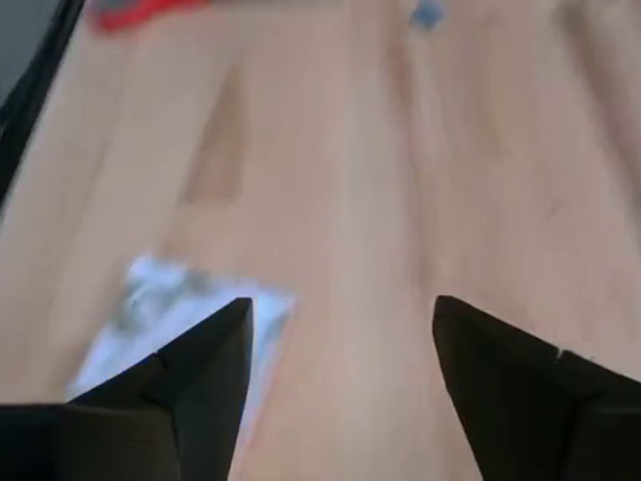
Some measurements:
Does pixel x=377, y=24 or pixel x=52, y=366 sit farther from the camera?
Of the two, pixel x=377, y=24 and pixel x=52, y=366, the farther is pixel x=377, y=24.

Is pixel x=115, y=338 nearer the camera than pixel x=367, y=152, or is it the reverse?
Of the two, pixel x=115, y=338 and pixel x=367, y=152, the one nearest the camera is pixel x=115, y=338.

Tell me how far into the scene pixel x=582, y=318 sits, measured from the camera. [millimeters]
Pixel x=582, y=318 lies at roughly 176 mm from the camera.

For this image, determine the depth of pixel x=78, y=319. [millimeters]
The estimated depth of pixel x=78, y=319 from the camera is 193 mm.

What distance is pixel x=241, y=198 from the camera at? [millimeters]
The camera sees pixel x=241, y=198 at a depth of 216 mm.

